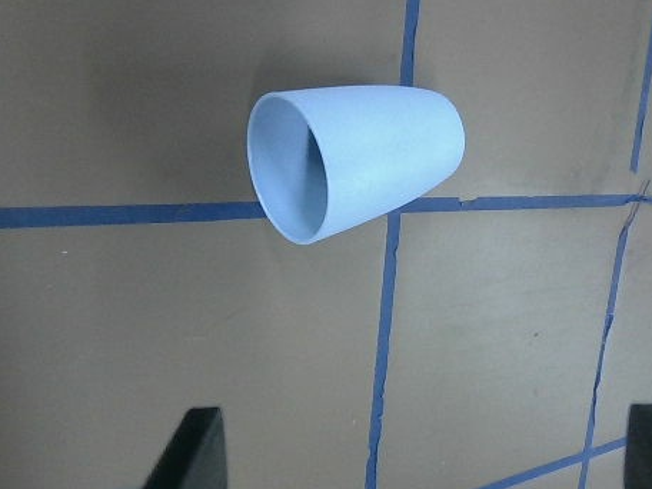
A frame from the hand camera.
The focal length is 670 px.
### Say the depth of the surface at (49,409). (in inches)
14 inches

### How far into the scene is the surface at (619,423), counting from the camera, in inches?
24 inches

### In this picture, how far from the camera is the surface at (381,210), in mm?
353 millimeters

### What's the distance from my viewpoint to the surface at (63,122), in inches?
13 inches

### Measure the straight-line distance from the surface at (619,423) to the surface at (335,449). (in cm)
32 centimeters

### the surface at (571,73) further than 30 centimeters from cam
yes

